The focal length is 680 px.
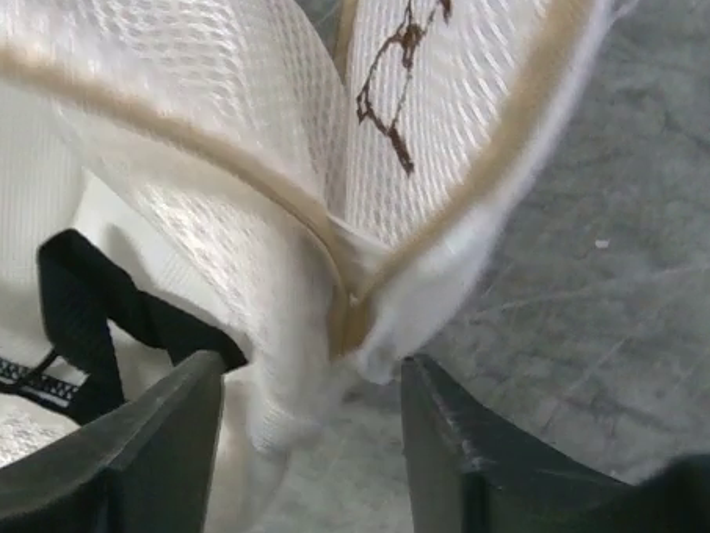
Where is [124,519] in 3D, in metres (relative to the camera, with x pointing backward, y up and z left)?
(-0.086, -0.033, 0.030)

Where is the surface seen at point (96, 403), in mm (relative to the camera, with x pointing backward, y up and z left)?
(-181, -37, 70)

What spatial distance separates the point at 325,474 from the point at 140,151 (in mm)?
131

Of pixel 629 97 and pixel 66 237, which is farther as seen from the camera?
pixel 629 97

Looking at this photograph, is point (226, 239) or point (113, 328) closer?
point (226, 239)

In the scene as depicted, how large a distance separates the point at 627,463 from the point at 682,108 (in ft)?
0.385

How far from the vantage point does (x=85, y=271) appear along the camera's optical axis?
181 millimetres

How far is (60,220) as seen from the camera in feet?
0.689

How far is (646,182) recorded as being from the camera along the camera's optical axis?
22.6cm

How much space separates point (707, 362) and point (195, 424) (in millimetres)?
168

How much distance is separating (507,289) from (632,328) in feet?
0.136

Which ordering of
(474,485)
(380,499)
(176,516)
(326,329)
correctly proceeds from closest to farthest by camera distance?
(474,485) < (176,516) < (326,329) < (380,499)

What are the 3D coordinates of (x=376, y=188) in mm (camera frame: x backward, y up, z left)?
(-146, 16, -5)

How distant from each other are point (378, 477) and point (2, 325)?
0.411ft

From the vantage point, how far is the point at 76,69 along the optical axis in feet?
0.328

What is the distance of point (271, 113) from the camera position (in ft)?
0.433

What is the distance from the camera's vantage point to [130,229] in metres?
0.200

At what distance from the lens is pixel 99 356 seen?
182 mm

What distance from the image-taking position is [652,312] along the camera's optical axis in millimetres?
220

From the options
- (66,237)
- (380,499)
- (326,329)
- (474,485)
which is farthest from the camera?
(380,499)

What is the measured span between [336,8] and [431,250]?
152mm

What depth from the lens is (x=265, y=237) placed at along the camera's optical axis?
4.89 inches

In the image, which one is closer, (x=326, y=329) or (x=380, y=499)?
(x=326, y=329)
